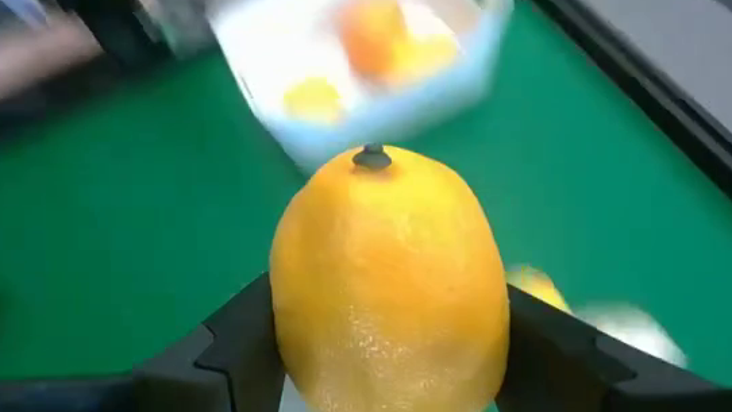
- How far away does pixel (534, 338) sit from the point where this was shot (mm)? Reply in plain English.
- The camera sees pixel (534, 338) at a depth of 79 mm.
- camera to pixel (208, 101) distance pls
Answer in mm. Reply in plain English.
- Measured from the camera, pixel (208, 101) is 419 mm away.
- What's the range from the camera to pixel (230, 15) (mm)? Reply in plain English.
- Measured from the camera, pixel (230, 15) is 345 mm away.
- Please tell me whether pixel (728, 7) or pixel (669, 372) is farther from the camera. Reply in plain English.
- Comparing pixel (669, 372) and pixel (728, 7), the more distant object is pixel (728, 7).
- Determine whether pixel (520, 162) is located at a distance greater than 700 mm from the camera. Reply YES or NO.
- NO
